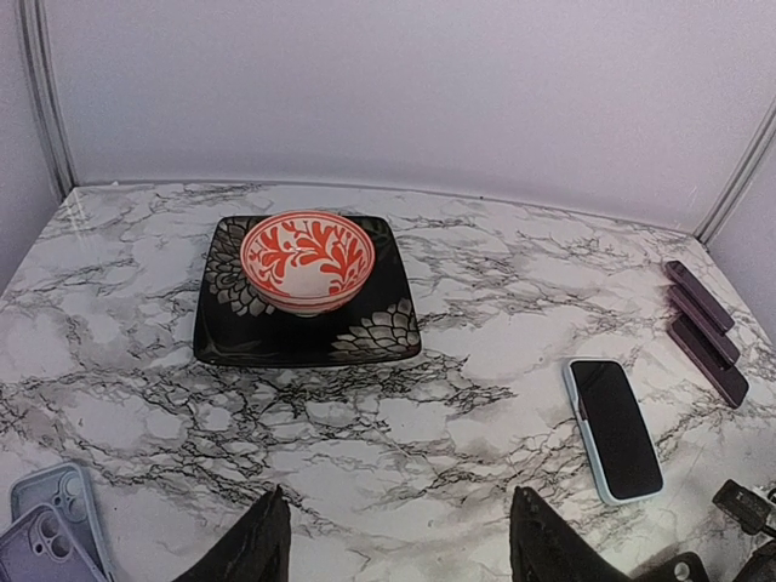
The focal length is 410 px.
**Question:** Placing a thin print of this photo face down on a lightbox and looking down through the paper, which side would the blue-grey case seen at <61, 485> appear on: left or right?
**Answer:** right

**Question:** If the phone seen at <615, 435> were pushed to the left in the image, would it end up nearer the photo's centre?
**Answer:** yes

